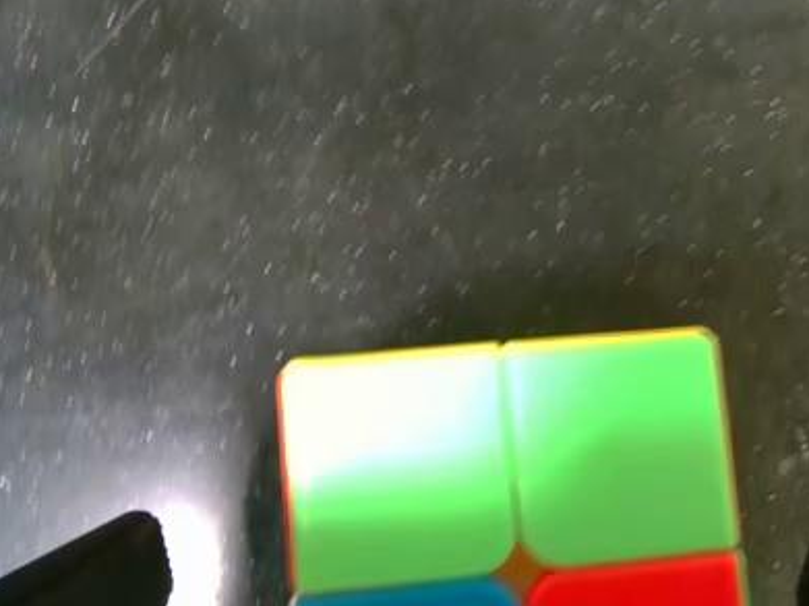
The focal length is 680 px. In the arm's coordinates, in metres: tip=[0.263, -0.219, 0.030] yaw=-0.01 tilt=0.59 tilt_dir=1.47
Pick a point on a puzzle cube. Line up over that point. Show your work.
Puzzle cube: at (514, 462)
Where the gripper would land: (486, 532)
Offset right in the image ≈ 0.001 m
Offset up in the image ≈ 0.013 m
Image right, in the arm's axes = (cos(yaw), sin(yaw)) = (cos(-0.01), sin(-0.01)) = (1.000, -0.010)
Image up, in the arm's axes = (-sin(yaw), cos(yaw)) = (0.010, 1.000)
Move = offset right * image right + offset up * image up = 0.001 * (1.000, -0.010) + 0.013 * (0.010, 1.000) = (0.001, 0.013) m
Goal = tip + move = (0.263, -0.219) + (0.001, 0.013) = (0.264, -0.206) m
Length of the move = sqrt(0.001^2 + 0.013^2) = 0.013 m
Lined up before moving (within 0.02 m)? 0.013 < 0.02, so yes
